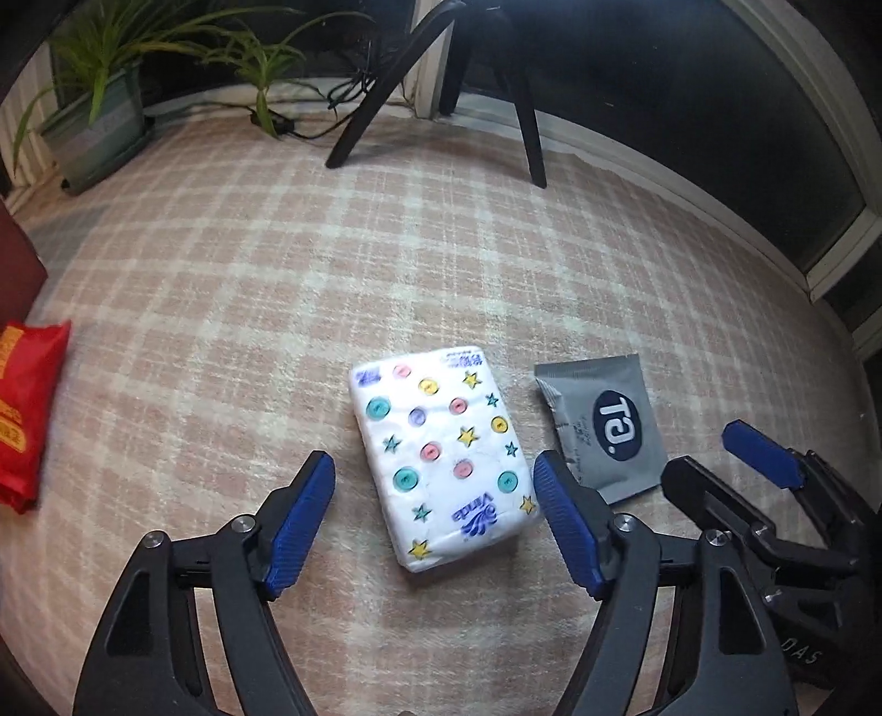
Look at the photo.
Is the white tissue pack's width under 80 mm? -> yep
Does this frame include the flat grey sachet? -> yep
